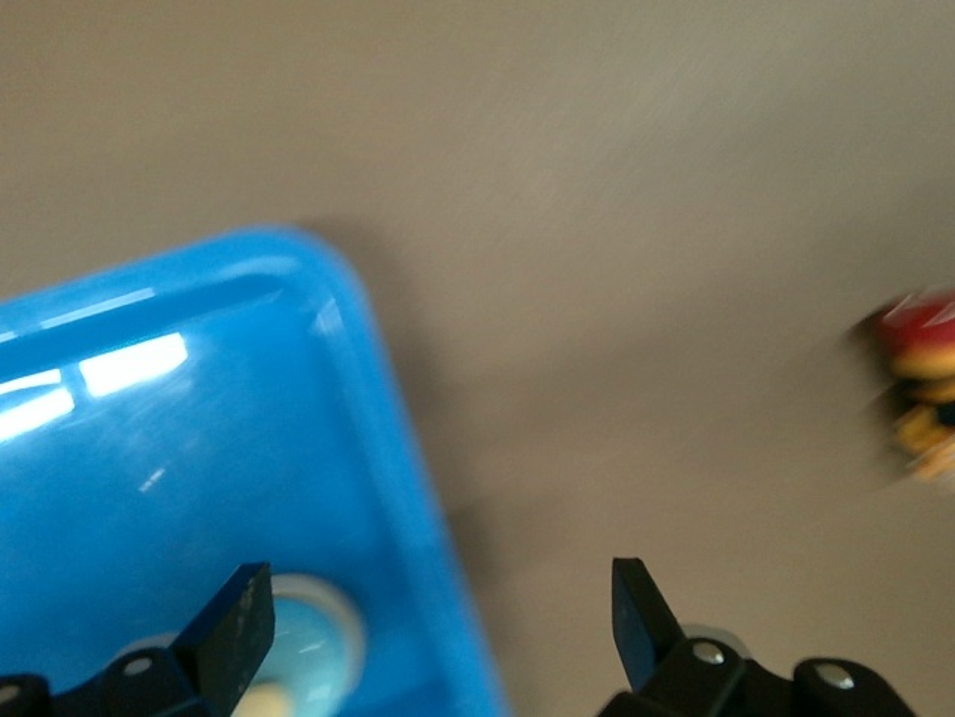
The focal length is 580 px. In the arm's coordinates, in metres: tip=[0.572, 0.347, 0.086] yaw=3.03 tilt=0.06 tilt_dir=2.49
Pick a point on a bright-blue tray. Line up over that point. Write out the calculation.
Bright-blue tray: pixel (203, 418)
Going straight down, the gripper lands at: (444, 467)
Gap right in the image ≈ -0.099 m
Gap up in the image ≈ 0.026 m
Image right, in the arm's axes = (cos(yaw), sin(yaw)) = (cos(3.03), sin(3.03)) = (-0.994, 0.111)
Image up, in the arm's axes = (-sin(yaw), cos(yaw)) = (-0.111, -0.994)
Move = gap right × image right + gap up × image up = -0.099 × (-0.994, 0.111) + 0.026 × (-0.111, -0.994) = (0.096, -0.037) m
Target = tip + move = (0.572, 0.347) + (0.096, -0.037) = (0.668, 0.310) m
Distance to move = √(0.096² + (-0.037)²) = 0.103 m
Lined up before the move (within 0.02 m)? 0.103 ≥ 0.02, so no
